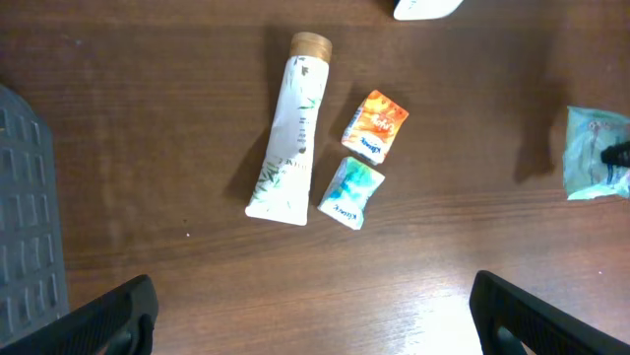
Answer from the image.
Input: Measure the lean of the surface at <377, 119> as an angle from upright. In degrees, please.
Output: 74°
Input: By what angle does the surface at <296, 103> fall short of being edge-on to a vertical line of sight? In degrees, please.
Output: 57°
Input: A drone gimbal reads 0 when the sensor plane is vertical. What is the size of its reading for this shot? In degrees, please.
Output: 77°
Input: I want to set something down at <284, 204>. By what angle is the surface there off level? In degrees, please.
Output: 23°
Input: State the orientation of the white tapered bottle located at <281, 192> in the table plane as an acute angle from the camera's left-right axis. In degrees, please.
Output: 79°
